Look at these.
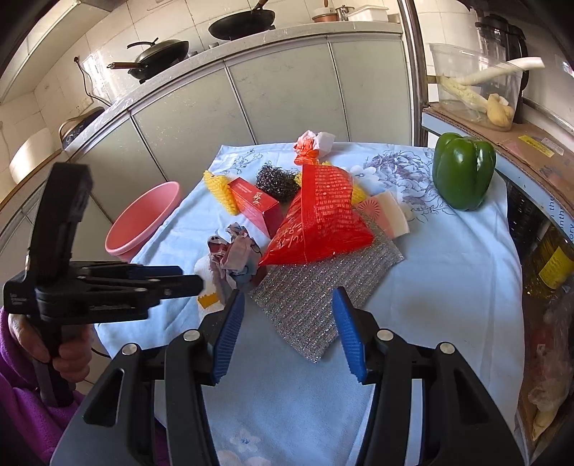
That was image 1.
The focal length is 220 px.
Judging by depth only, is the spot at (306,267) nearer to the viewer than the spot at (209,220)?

Yes

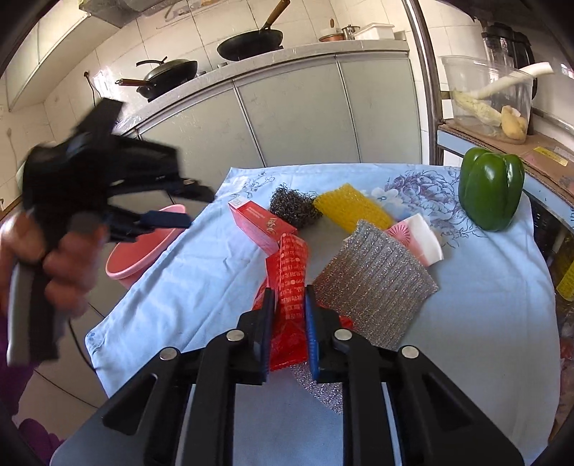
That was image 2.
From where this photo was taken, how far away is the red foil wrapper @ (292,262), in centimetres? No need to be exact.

I'd estimate 13 centimetres.

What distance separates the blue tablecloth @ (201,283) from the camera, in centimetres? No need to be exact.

25 centimetres or so.

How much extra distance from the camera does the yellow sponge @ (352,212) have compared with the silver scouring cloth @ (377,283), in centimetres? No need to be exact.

8 centimetres more distance.

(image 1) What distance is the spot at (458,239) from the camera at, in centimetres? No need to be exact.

Maybe 18 centimetres.

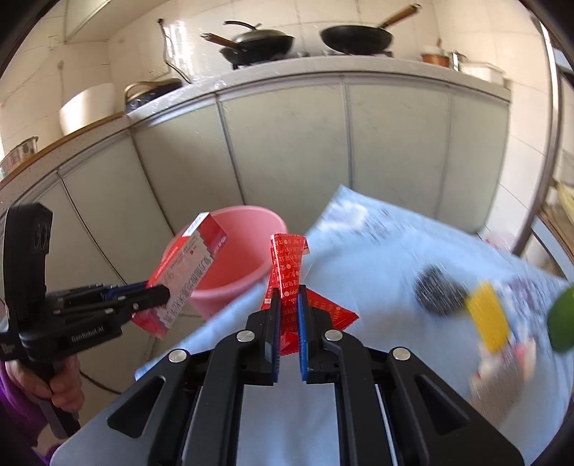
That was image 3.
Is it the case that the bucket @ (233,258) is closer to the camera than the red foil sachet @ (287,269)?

No

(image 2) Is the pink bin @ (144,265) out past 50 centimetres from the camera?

No

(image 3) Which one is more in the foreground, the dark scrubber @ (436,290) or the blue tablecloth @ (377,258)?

The dark scrubber is nearer.

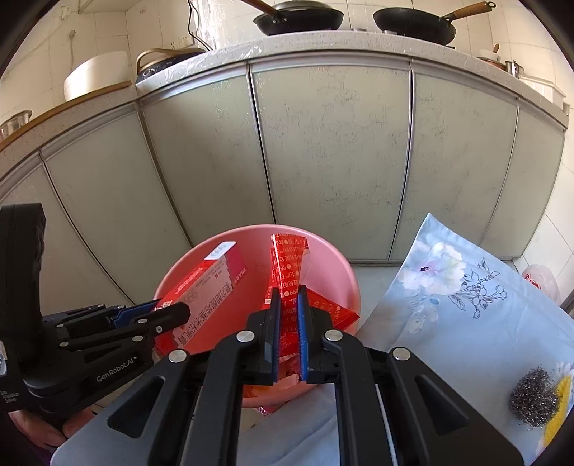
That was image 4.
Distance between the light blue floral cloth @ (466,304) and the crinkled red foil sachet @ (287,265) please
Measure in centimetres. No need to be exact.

19 centimetres or so.

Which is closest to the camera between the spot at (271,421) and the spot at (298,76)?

Going with the spot at (271,421).

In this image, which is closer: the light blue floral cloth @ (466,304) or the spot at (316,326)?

The spot at (316,326), it seems.

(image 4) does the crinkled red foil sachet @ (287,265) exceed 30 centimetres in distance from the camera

No

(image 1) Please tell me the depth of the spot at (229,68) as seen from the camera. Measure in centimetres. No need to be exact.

58 centimetres from the camera.

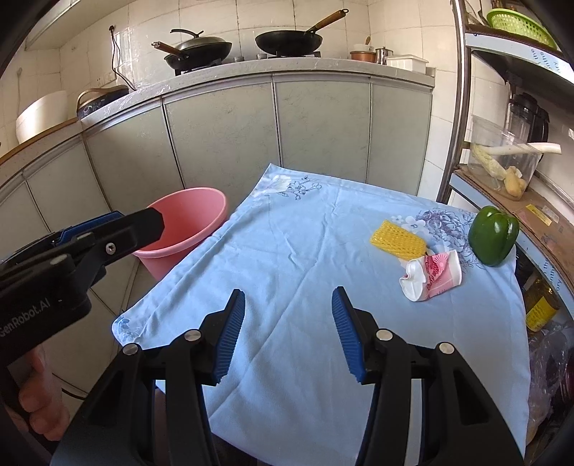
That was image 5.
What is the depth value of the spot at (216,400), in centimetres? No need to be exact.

15 centimetres.

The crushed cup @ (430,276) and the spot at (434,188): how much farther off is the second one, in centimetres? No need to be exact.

Roughly 74 centimetres.

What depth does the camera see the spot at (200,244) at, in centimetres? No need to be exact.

The depth is 33 centimetres.

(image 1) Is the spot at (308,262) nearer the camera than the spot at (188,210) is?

Yes

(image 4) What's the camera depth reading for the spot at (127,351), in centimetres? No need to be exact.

8 centimetres from the camera.

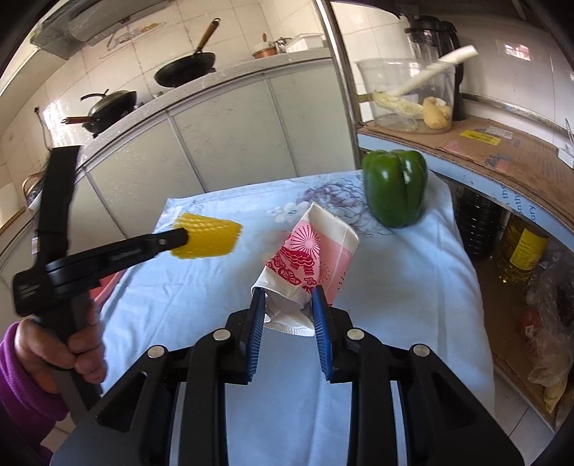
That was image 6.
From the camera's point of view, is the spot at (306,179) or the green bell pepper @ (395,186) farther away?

I think the spot at (306,179).

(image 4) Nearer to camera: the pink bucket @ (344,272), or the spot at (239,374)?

I'd say the spot at (239,374).

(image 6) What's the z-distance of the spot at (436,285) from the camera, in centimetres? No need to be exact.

Roughly 17 centimetres.

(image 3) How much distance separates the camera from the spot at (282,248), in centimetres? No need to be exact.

Depth: 14 centimetres.

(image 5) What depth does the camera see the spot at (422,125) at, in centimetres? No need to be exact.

Around 84 centimetres.

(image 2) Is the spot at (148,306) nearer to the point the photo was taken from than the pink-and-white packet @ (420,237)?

No

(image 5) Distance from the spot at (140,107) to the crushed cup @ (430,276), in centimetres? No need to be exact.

Somewhere around 92 centimetres.

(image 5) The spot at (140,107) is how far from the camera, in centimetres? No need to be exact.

It's roughly 55 centimetres from the lens.

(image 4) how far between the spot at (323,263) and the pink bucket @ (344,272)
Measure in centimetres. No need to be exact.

About 4 centimetres.

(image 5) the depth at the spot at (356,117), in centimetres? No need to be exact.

Looks like 77 centimetres.

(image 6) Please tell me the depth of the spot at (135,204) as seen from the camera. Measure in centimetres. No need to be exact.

I'd say 71 centimetres.

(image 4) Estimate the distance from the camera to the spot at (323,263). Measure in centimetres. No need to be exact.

I'd say 26 centimetres.

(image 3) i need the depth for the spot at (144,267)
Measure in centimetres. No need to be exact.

The depth is 71 centimetres.

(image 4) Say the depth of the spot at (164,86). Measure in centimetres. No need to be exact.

About 45 centimetres from the camera.

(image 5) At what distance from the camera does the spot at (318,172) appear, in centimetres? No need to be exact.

Close to 90 centimetres.

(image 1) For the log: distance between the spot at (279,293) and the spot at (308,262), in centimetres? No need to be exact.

Best guess: 4 centimetres.

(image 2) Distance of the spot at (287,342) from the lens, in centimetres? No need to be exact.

11 centimetres.

